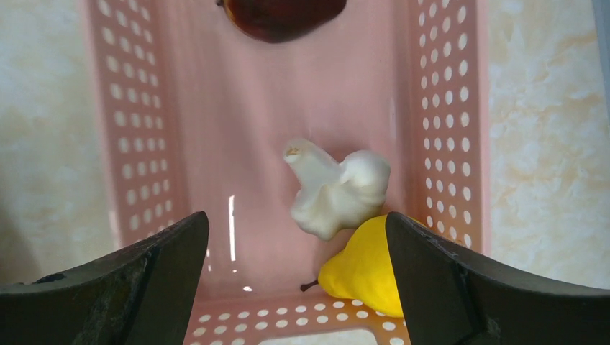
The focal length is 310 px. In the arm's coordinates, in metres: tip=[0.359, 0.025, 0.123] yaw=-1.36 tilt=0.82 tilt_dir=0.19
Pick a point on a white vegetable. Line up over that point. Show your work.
White vegetable: at (339, 199)
Going straight down, the gripper lands at: (295, 199)
Gap right in the picture: about 0.033 m
Gap up in the picture: about -0.001 m
Picture right, in the arm's axes = (cos(yaw), sin(yaw)) = (cos(-1.36), sin(-1.36)) = (0.209, -0.978)
Picture up, in the arm's axes = (-sin(yaw), cos(yaw)) = (0.978, 0.209)
Move = gap right * picture right + gap up * picture up = 0.033 * (0.209, -0.978) + (-0.001) * (0.978, 0.209) = (0.006, -0.032) m
Goal = tip + move = (0.359, 0.025) + (0.006, -0.032) = (0.365, -0.007) m
Length of the move = sqrt(0.006^2 + (-0.032)^2) = 0.033 m
Lined up already (within 0.02 m)? 0.033 >= 0.02, so no
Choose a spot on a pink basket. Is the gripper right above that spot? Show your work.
Pink basket: at (210, 95)
Going straight down, the gripper lands at: (295, 199)
Gap right in the picture: about -0.066 m
Gap up in the picture: about 0.078 m
Picture right, in the arm's axes = (cos(yaw), sin(yaw)) = (cos(-1.36), sin(-1.36)) = (0.209, -0.978)
Picture up, in the arm's axes = (-sin(yaw), cos(yaw)) = (0.978, 0.209)
Move = gap right * picture right + gap up * picture up = -0.066 * (0.209, -0.978) + 0.078 * (0.978, 0.209) = (0.062, 0.081) m
Goal = tip + move = (0.359, 0.025) + (0.062, 0.081) = (0.421, 0.106) m
Length of the move = sqrt(0.062^2 + 0.081^2) = 0.102 m
Lined up (within 0.02 m)? 0.102 >= 0.02, so no
